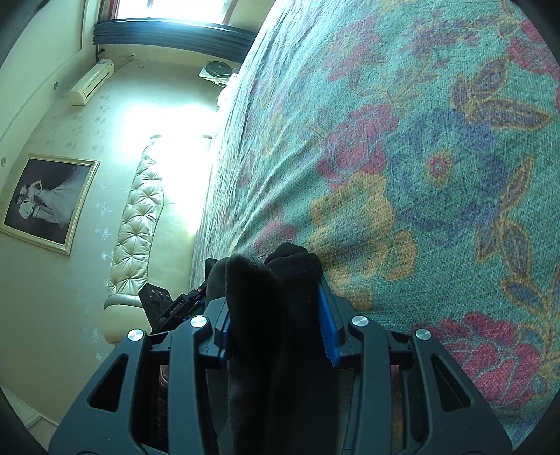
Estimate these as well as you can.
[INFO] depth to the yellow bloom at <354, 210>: 135mm
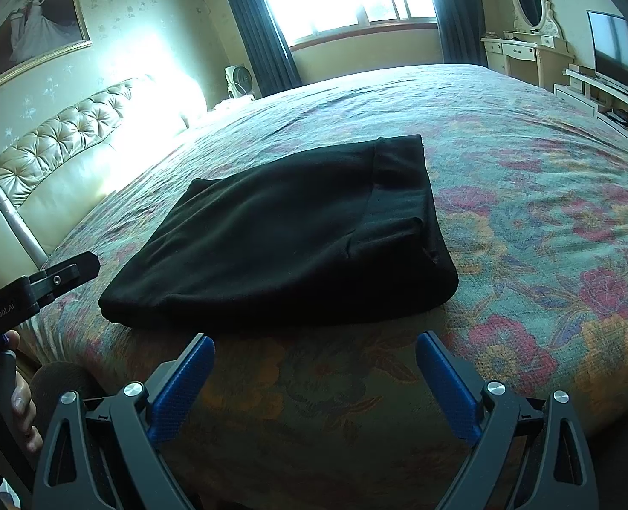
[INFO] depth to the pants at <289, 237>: 201mm
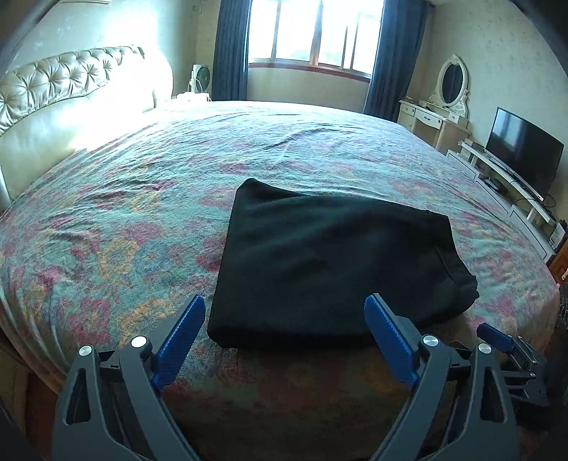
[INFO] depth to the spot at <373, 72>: 2284mm
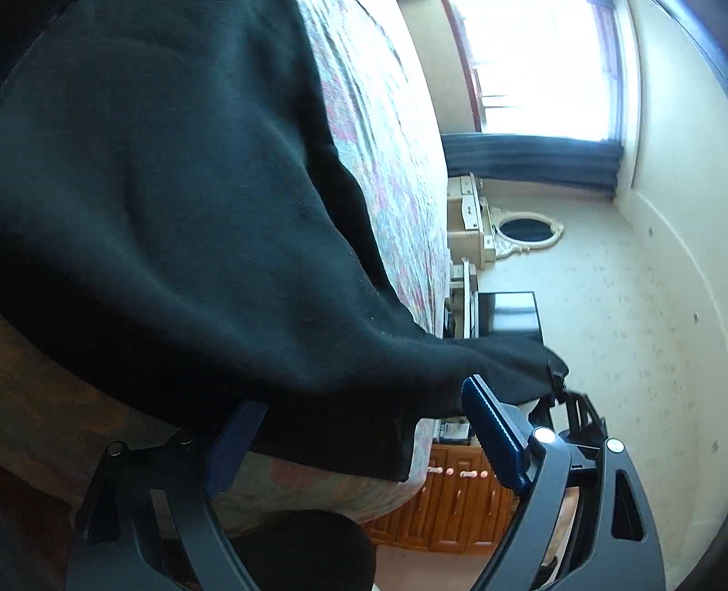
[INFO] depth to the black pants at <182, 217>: 83mm
